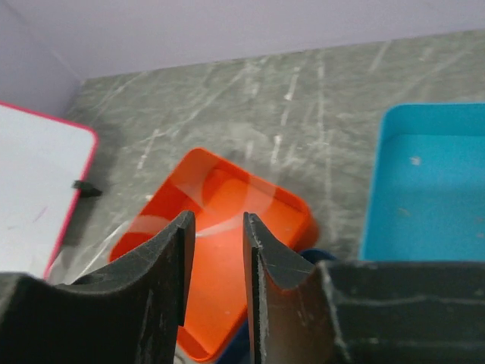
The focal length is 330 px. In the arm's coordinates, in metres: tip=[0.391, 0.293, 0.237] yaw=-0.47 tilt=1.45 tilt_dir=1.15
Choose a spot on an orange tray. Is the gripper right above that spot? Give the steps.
Orange tray: pixel (208, 187)
Spot straight below the gripper: (316, 312)
Gap right in the picture ≈ -0.124 m
Gap up in the picture ≈ 0.171 m
Picture right, in the arm's axes = (cos(yaw), sin(yaw)) = (cos(-0.47), sin(-0.47)) = (0.892, -0.453)
Picture up, in the arm's axes = (-sin(yaw), cos(yaw)) = (0.453, 0.892)
Move = gap right * picture right + gap up * picture up = -0.124 * (0.892, -0.453) + 0.171 * (0.453, 0.892) = (-0.033, 0.209) m
Goal = tip + move = (0.391, 0.293) + (-0.033, 0.209) = (0.358, 0.502) m
Length of the move = sqrt((-0.033)^2 + 0.209^2) = 0.212 m
Lined up (within 0.02 m)? 0.212 >= 0.02, so no
